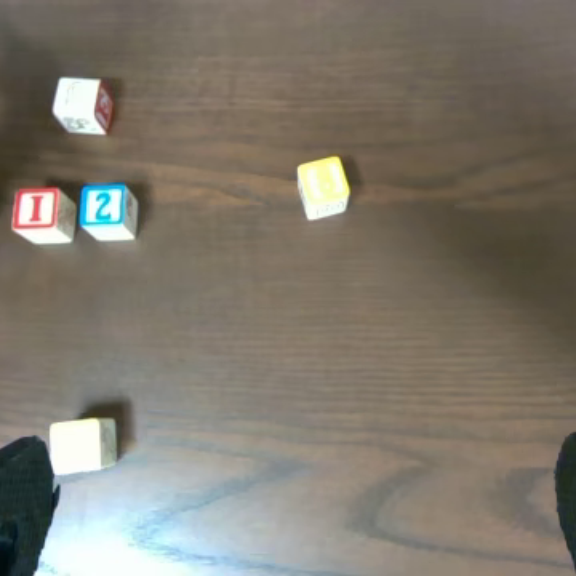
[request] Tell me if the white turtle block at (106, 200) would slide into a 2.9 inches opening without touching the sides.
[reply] Yes.
